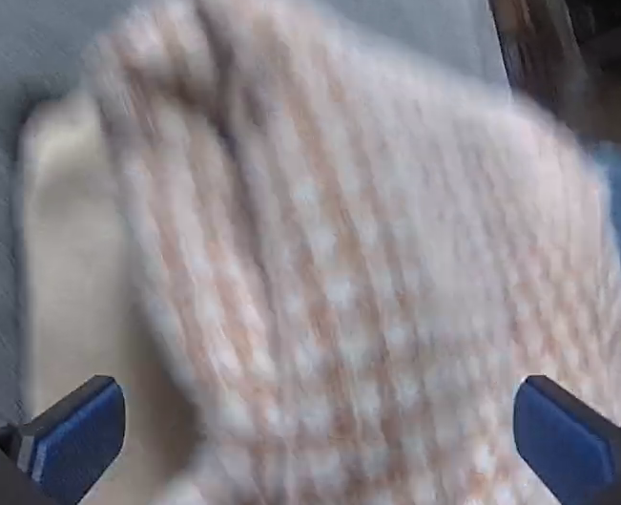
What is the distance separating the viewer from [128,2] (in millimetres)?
313

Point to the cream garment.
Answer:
[71, 256]

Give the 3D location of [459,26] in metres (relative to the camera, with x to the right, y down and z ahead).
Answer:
(0.123, -0.185, 0.555)

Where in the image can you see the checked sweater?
[362, 292]

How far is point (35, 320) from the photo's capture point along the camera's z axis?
240 mm

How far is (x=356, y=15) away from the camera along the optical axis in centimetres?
44.6

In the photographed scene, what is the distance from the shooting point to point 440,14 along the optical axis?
0.537 meters

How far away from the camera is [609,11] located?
126.1 cm

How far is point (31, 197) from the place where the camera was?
0.824 ft

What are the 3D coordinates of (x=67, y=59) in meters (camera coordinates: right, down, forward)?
(-0.104, -0.081, 0.282)

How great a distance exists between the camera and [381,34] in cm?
46.1

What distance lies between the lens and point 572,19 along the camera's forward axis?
50.48 inches
